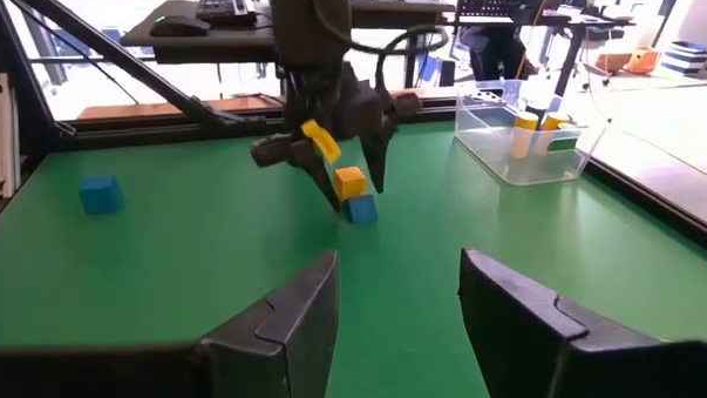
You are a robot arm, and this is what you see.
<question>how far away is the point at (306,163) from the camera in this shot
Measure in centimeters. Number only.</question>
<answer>36.7</answer>
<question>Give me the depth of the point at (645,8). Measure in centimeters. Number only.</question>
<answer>327.9</answer>
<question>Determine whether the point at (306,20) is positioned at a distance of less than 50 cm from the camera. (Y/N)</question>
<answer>Y.</answer>
